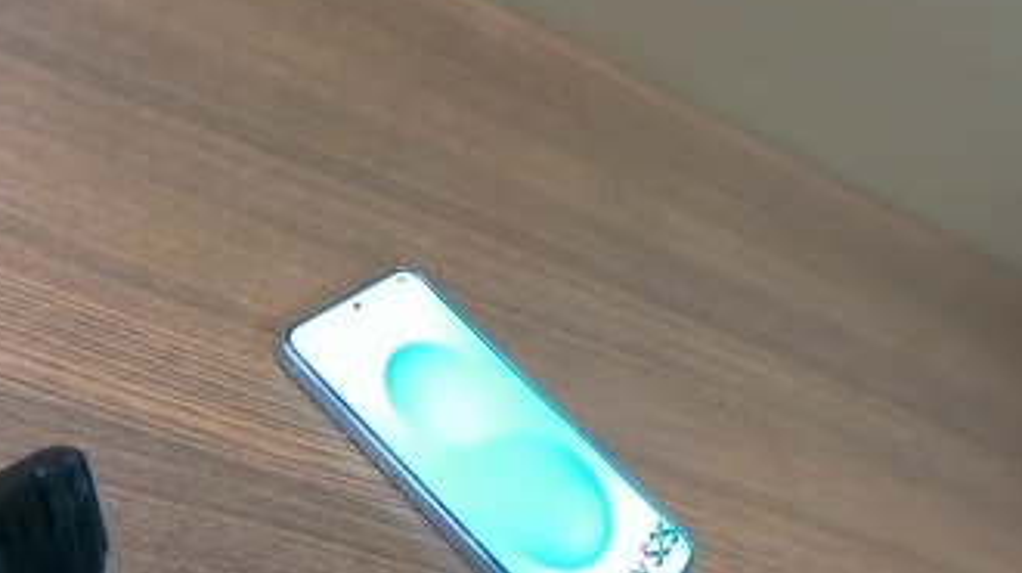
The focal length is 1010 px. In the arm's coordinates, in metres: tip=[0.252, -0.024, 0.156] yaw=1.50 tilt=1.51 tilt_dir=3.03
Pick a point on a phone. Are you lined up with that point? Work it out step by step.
Phone: at (555, 528)
Going straight down, the gripper lands: below the picture
Gap right in the picture: about 0.087 m
Gap up in the picture: about 0.146 m
Picture right, in the arm's axes = (cos(yaw), sin(yaw)) = (cos(1.50), sin(1.50)) = (0.071, 0.997)
Picture up, in the arm's axes = (-sin(yaw), cos(yaw)) = (-0.997, 0.071)
Move = gap right * picture right + gap up * picture up = 0.087 * (0.071, 0.997) + 0.146 * (-0.997, 0.071) = (-0.139, 0.097) m
Goal = tip + move = (0.252, -0.024) + (-0.139, 0.097) = (0.113, 0.073) m
Length of the move = sqrt((-0.139)^2 + 0.097^2) = 0.169 m
Lined up (within 0.02 m)? 0.169 >= 0.02, so no
